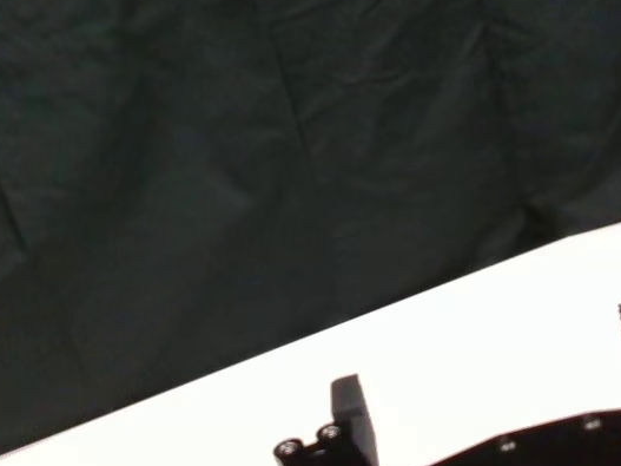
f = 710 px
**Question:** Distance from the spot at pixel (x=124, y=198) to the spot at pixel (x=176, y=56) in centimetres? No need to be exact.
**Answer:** 11 centimeters

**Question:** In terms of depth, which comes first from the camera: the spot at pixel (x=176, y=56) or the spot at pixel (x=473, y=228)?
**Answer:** the spot at pixel (x=176, y=56)

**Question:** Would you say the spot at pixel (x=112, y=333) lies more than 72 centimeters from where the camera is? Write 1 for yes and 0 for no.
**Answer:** 0

